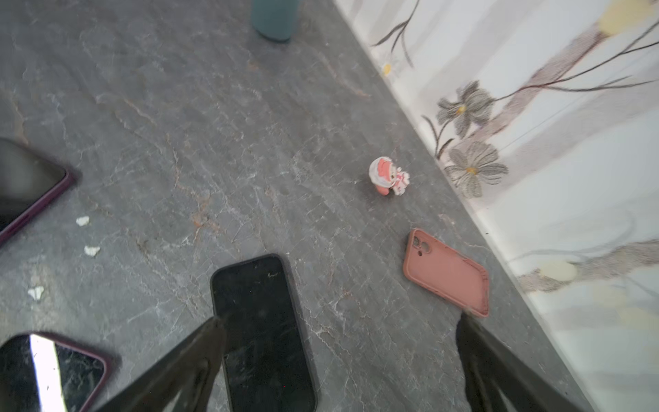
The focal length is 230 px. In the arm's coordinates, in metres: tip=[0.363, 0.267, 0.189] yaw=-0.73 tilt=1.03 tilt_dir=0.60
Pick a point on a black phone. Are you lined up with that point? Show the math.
Black phone: at (264, 328)
Going straight down, the gripper lands at: (272, 335)
Offset right in the picture: about -0.008 m
Offset up in the picture: about 0.006 m
Picture right, in the arm's axes = (cos(yaw), sin(yaw)) = (cos(-0.73), sin(-0.73)) = (0.745, -0.667)
Picture up, in the arm's axes = (-sin(yaw), cos(yaw)) = (0.667, 0.745)
Move = offset right * picture right + offset up * picture up = -0.008 * (0.745, -0.667) + 0.006 * (0.667, 0.745) = (-0.002, 0.010) m
New position = tip + move = (0.363, 0.267) + (-0.002, 0.010) = (0.361, 0.277) m
Length of the move = sqrt((-0.002)^2 + 0.010^2) = 0.010 m
Lined up (within 0.02 m)? 0.010 < 0.02, so yes
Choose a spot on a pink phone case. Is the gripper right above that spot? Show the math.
Pink phone case: at (446, 272)
Going straight down, the gripper lands at: (272, 335)
Offset right in the picture: about 0.249 m
Offset up in the picture: about 0.078 m
Picture right, in the arm's axes = (cos(yaw), sin(yaw)) = (cos(-0.73), sin(-0.73)) = (0.745, -0.667)
Picture up, in the arm's axes = (-sin(yaw), cos(yaw)) = (0.667, 0.745)
Move = offset right * picture right + offset up * picture up = 0.249 * (0.745, -0.667) + 0.078 * (0.667, 0.745) = (0.238, -0.108) m
New position = tip + move = (0.363, 0.267) + (0.238, -0.108) = (0.601, 0.159) m
Length of the move = sqrt(0.238^2 + (-0.108)^2) = 0.261 m
Lined up (within 0.02 m)? 0.261 >= 0.02, so no
